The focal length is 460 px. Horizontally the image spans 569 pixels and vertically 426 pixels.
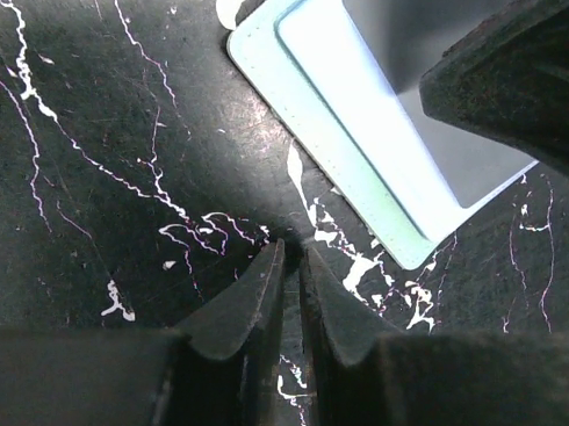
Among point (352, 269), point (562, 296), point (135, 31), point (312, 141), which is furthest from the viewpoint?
point (562, 296)

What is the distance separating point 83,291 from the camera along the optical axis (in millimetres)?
136

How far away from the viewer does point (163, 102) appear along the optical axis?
0.401ft

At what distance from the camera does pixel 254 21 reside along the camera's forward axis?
119 mm

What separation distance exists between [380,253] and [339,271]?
1.6 cm

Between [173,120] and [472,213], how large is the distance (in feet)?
0.34

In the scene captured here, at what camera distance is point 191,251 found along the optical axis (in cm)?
14.1

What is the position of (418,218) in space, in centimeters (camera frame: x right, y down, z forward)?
(4.6, 0.2, 15.4)

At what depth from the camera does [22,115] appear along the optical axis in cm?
11.4

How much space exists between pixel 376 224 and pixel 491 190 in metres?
0.04

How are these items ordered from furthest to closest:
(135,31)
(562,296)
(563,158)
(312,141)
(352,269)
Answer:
1. (562,296)
2. (352,269)
3. (312,141)
4. (135,31)
5. (563,158)

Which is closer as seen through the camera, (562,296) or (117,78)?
(117,78)

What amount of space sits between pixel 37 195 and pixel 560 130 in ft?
0.42

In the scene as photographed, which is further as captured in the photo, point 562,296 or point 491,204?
point 562,296

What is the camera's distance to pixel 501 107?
0.319ft

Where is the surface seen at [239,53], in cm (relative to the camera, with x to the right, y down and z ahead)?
(-1.2, -4.3, 12.1)

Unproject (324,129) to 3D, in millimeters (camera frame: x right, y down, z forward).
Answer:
(12, -25, 136)

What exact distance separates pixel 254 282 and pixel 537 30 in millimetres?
79

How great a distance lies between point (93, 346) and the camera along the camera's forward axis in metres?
0.03

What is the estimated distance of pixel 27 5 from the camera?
0.10 meters

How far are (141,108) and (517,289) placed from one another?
0.17 meters

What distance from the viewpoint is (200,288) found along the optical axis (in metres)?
0.15

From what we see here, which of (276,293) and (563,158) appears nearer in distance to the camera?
(563,158)
